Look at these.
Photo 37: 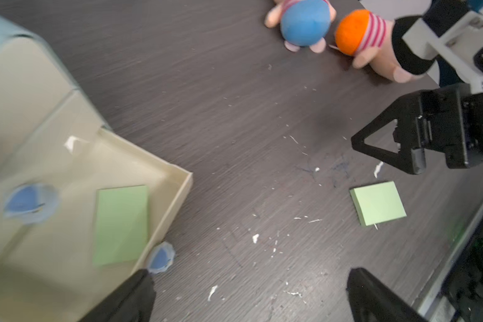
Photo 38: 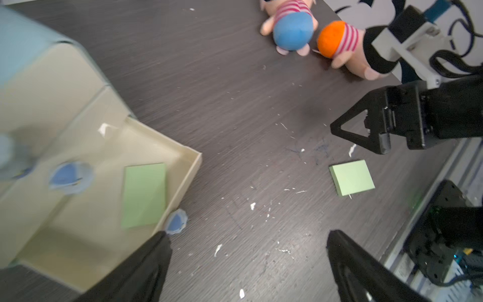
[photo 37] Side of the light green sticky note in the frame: left.
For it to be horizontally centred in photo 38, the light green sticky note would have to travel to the right.
